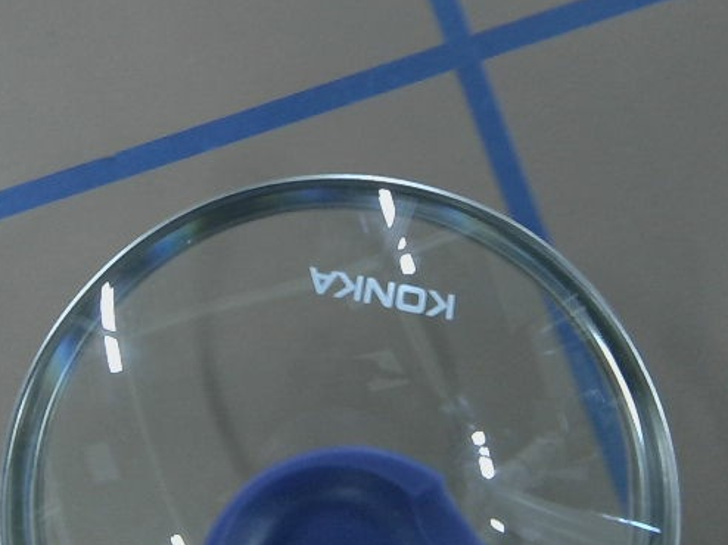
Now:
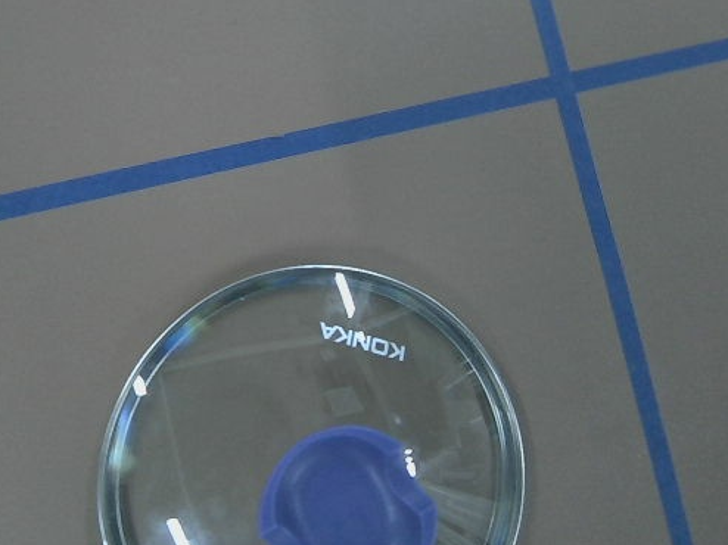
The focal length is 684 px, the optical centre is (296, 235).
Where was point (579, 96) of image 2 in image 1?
[485, 63]
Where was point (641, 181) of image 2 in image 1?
[581, 164]
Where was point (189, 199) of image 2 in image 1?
[10, 240]
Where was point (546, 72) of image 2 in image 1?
[440, 39]
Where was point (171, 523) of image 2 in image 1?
out of view
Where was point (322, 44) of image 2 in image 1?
[152, 44]
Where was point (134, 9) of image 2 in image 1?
out of view
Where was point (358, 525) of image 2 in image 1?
out of view
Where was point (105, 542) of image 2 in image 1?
out of view
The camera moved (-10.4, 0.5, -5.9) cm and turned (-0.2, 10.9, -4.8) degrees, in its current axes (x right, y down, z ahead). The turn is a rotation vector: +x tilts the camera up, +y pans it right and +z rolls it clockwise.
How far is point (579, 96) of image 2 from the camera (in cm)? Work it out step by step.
In image 1: (485, 63)
Lens distortion: small
Without the rotation = (485, 63) rotated by (0.2, -10.9, 4.8) degrees = (364, 77)
Disparity in x = 364 - 579 = -215 px
Pixels from centre = 364 - 296 = 68 px
Depth = (focal length · move right - pixels from centre · move ahead) / disparity = (684 · (-10.4) - 68 · (-5.9)) / (-215) = (-7113.6 - (-401.2)) / (-215) = -6712.4 / (-215) = 31.2 cm
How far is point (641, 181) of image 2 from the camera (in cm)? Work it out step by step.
In image 1: (581, 164)
Lens distortion: small
Without the rotation = (581, 164) rotated by (0.2, -10.9, 4.8) degrees = (443, 183)
Disparity in x = 443 - 641 = -198 px
Pixels from centre = 443 - 296 = 147 px
Depth = (focal length · move right - pixels from centre · move ahead) / disparity = (684 · (-10.4) - 147 · (-5.9)) / (-198) = (-7113.6 - (-867.3)) / (-198) = -6246.3 / (-198) = 31.5 cm
